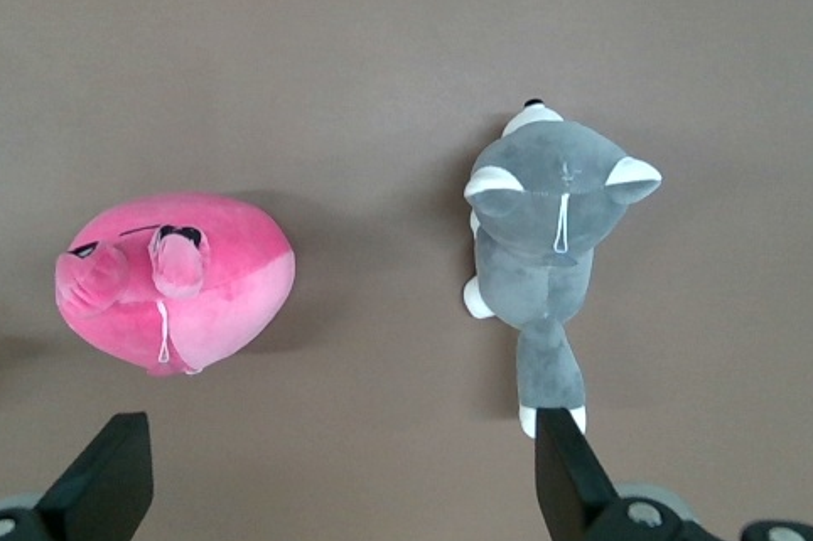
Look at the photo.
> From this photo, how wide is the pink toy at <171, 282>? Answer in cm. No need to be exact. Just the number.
15
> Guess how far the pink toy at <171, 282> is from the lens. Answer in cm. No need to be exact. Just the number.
43
